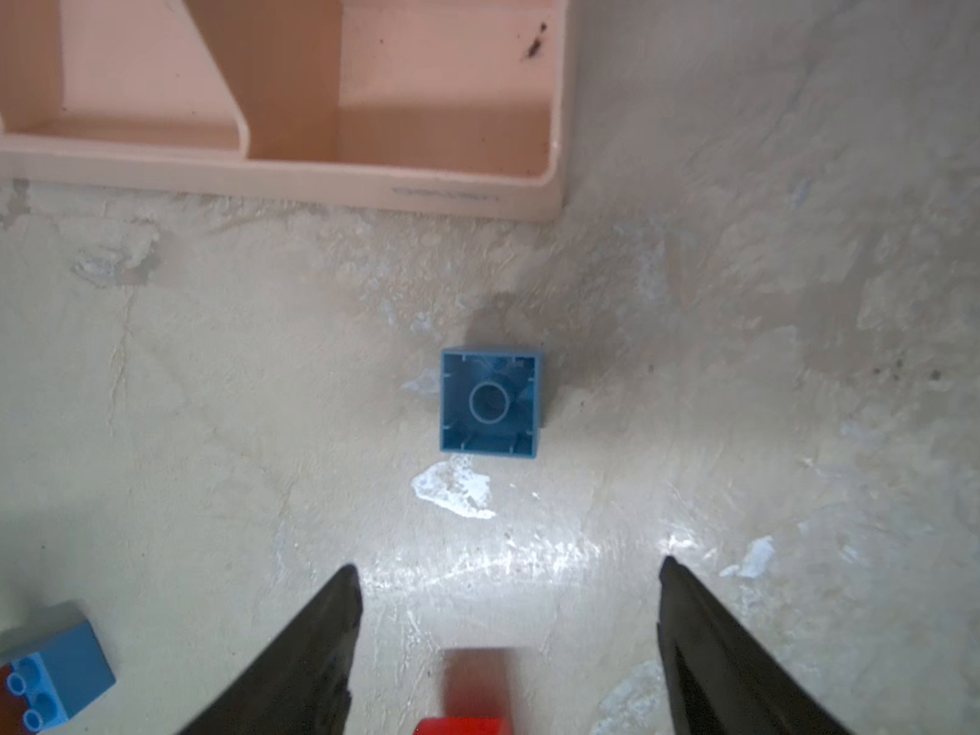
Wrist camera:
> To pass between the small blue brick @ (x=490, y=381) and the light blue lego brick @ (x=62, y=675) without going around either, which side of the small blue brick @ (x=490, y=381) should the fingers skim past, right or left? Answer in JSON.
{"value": "left"}
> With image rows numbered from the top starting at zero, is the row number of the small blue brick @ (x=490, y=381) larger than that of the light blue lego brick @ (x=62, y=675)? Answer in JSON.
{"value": "no"}
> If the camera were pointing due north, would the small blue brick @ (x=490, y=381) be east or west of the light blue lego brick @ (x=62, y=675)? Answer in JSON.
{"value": "east"}
